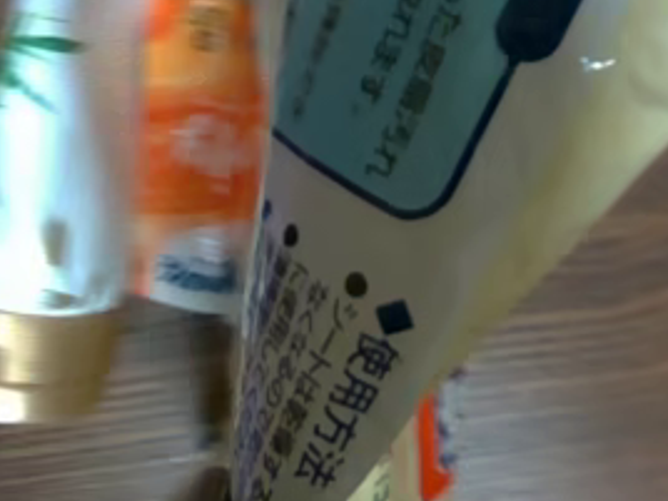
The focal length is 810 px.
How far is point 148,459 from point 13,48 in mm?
135

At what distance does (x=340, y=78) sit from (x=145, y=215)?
0.11 meters

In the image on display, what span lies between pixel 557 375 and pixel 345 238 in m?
0.17

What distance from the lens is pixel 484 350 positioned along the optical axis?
9.05 inches

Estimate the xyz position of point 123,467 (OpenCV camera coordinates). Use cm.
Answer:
(-6.2, 6.4, 23.7)

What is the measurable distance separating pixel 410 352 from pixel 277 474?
0.055 ft

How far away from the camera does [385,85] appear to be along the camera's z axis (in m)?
0.07

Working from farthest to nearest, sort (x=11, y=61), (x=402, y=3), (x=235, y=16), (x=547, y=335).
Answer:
(x=547, y=335) > (x=235, y=16) > (x=11, y=61) > (x=402, y=3)

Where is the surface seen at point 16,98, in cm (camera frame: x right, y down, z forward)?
(-6.0, -2.9, 14.7)

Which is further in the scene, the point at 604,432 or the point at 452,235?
the point at 604,432

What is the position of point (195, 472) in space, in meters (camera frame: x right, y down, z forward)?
(-0.041, 0.065, 0.238)

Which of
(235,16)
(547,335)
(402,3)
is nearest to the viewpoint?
(402,3)

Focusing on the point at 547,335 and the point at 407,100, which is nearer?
the point at 407,100

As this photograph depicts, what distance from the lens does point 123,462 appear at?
9.29 inches

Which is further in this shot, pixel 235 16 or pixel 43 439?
pixel 43 439

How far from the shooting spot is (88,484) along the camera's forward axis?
0.24 m

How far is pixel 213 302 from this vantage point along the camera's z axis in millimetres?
188

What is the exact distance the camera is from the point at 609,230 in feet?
0.72

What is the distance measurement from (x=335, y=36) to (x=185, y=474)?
7.46 inches

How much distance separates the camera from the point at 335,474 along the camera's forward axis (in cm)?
7.6

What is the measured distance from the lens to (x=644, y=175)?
0.713 feet

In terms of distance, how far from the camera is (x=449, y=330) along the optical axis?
0.07 m
